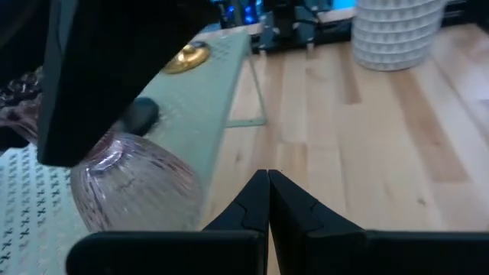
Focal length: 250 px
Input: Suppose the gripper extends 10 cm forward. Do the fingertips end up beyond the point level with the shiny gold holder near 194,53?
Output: No.
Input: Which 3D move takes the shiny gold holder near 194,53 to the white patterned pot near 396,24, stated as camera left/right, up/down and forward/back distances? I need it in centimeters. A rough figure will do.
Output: right by 29 / up by 8 / forward by 9
